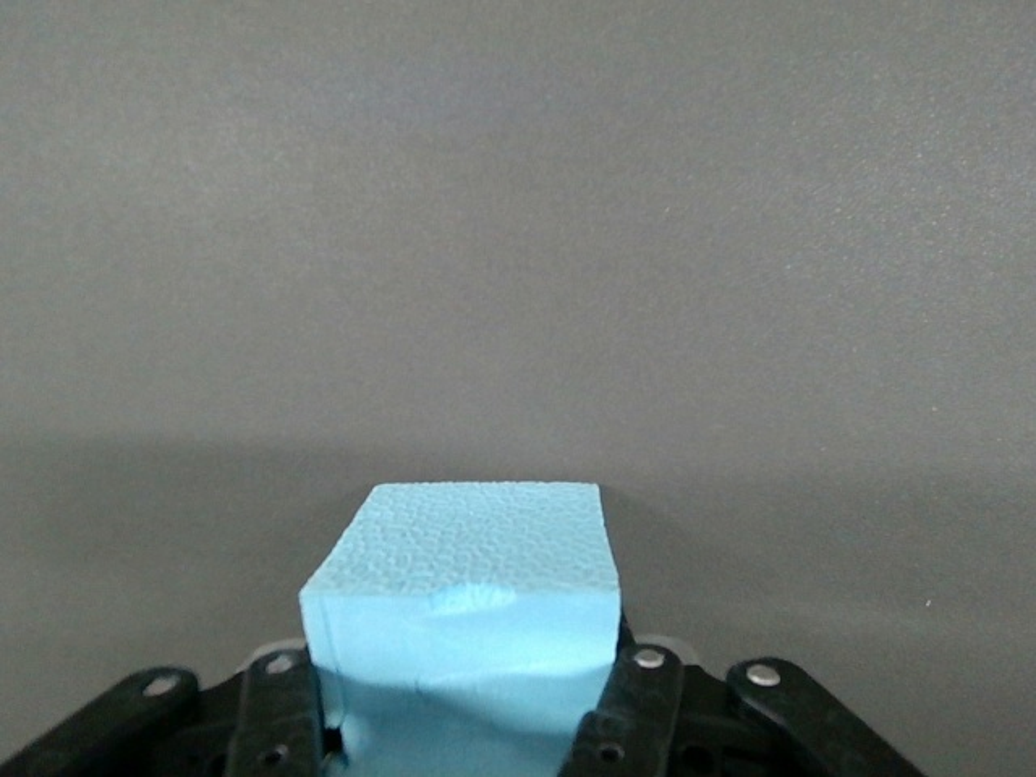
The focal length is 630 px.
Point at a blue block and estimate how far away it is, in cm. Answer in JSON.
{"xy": [462, 602], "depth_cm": 10.8}
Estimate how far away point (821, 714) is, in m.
0.098
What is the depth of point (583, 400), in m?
0.159
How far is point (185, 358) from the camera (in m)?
0.168
